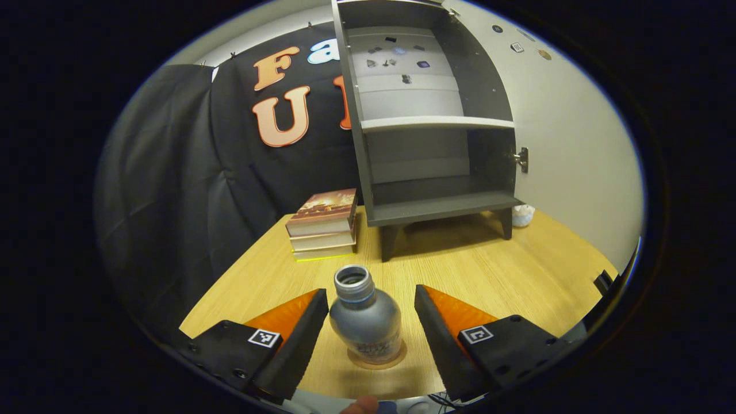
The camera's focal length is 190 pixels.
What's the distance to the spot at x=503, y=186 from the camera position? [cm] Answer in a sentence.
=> The range from the camera to the spot at x=503, y=186 is 37.4 cm.
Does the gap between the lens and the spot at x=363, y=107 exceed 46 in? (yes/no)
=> no
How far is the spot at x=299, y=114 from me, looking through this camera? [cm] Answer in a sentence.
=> The depth of the spot at x=299, y=114 is 69.3 cm.
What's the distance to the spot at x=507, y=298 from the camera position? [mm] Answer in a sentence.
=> From where the picture was taken, the spot at x=507, y=298 is about 222 mm away.
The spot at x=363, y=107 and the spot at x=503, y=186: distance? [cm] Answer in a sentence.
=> As the crow flies, the spot at x=363, y=107 to the spot at x=503, y=186 is 50.1 cm.
